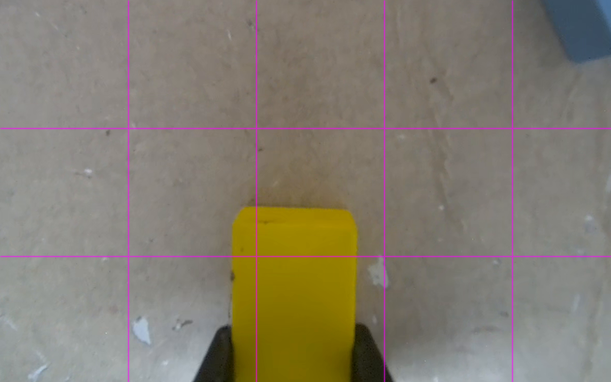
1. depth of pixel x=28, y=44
Roughly 9.3 centimeters.
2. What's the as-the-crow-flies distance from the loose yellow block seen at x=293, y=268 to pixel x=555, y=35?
Roughly 8.7 centimeters.
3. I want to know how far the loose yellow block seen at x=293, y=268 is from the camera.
Roughly 8.5 centimeters.
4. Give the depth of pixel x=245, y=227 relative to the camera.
Roughly 8.4 centimeters.
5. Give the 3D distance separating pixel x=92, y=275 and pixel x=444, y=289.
Roughly 10.2 centimeters.
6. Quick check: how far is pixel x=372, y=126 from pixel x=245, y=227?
Roughly 4.2 centimeters.
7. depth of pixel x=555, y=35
Roughly 9.0 centimeters.
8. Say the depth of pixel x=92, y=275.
Roughly 10.4 centimeters.
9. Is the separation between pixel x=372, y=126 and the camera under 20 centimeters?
Yes.
